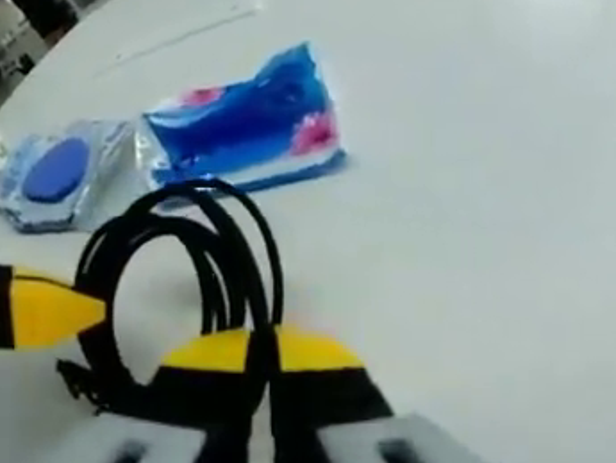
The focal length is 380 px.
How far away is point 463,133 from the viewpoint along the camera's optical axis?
0.187 meters

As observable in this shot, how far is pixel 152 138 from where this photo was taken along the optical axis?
0.235 metres

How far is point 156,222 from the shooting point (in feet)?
0.554

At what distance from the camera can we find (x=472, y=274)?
0.482 feet

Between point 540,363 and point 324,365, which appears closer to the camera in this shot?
point 324,365

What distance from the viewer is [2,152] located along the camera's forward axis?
31.8cm

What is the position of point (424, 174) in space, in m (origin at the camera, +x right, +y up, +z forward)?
(0.059, 0.027, 0.182)

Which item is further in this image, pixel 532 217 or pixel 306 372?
pixel 532 217

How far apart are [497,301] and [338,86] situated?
17.6cm

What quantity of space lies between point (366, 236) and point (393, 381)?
2.70 inches

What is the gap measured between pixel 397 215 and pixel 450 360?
0.240ft

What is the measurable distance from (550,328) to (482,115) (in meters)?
0.122

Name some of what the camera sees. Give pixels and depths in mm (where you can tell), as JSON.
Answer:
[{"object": "table", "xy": [566, 86], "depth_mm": 176}, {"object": "blue tissue pack", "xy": [243, 118], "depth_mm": 226}, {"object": "cable", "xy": [190, 267]}]

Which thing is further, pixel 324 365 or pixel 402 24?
pixel 402 24

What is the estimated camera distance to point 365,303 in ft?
0.515

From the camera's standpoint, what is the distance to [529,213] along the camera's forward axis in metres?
0.151

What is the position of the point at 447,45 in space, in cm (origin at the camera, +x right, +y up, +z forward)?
(10.4, 12.7, 23.1)

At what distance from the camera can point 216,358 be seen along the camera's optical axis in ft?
0.296
